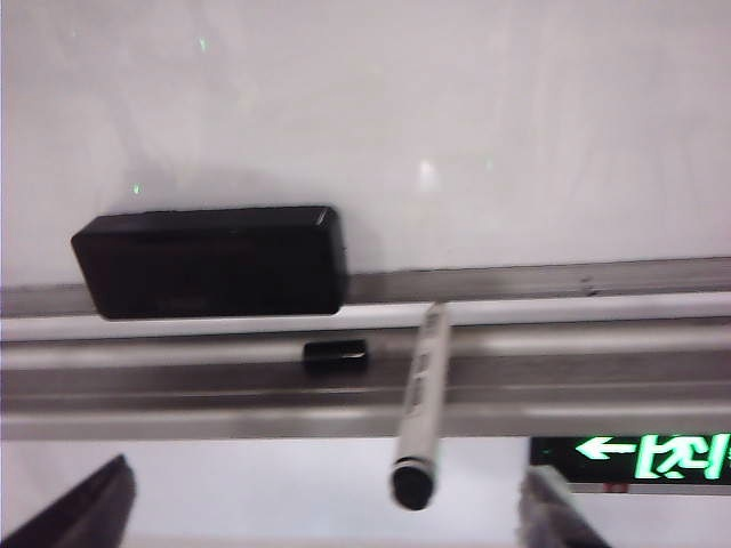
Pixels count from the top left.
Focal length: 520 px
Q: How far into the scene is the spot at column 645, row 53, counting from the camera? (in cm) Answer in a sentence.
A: The spot at column 645, row 53 sits 20.9 centimeters from the camera.
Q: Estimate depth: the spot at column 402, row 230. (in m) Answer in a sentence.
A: The spot at column 402, row 230 appears at a camera distance of 0.257 meters.
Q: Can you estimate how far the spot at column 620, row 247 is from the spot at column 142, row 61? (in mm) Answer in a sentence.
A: Going straight from the spot at column 142, row 61 to the spot at column 620, row 247 covers 235 millimeters.
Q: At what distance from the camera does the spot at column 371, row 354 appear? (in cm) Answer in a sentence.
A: The distance between the lens and the spot at column 371, row 354 is 26.7 centimeters.
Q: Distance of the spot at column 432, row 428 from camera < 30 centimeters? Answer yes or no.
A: yes
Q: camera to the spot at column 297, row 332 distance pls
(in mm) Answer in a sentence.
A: Looking through the camera, the spot at column 297, row 332 is about 280 millimeters away.
